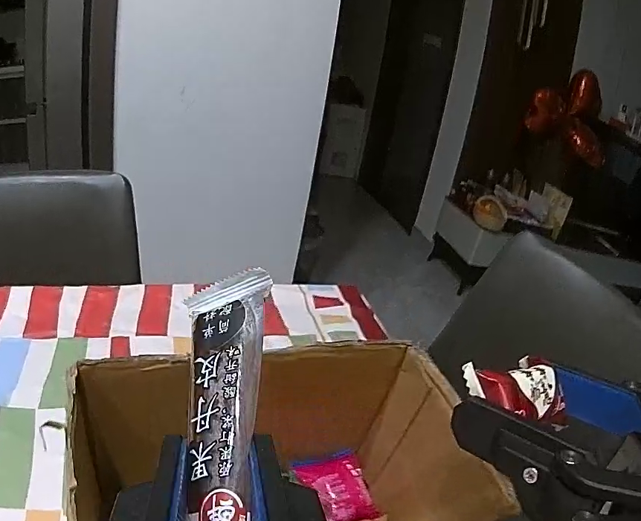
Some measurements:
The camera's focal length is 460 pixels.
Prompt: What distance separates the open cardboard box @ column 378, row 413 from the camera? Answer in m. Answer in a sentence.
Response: The open cardboard box @ column 378, row 413 lies at roughly 0.350 m from the camera.

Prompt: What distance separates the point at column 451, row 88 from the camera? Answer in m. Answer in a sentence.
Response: The point at column 451, row 88 lies at roughly 2.466 m from the camera.

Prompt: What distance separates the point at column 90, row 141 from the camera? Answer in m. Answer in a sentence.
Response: The point at column 90, row 141 lies at roughly 1.130 m from the camera.

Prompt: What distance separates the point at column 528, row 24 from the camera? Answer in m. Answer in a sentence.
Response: The point at column 528, row 24 lies at roughly 2.006 m from the camera.

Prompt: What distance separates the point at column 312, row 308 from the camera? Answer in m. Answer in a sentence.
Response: The point at column 312, row 308 lies at roughly 0.606 m from the camera.

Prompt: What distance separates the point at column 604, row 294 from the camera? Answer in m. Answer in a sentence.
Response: The point at column 604, row 294 lies at roughly 0.623 m from the camera.

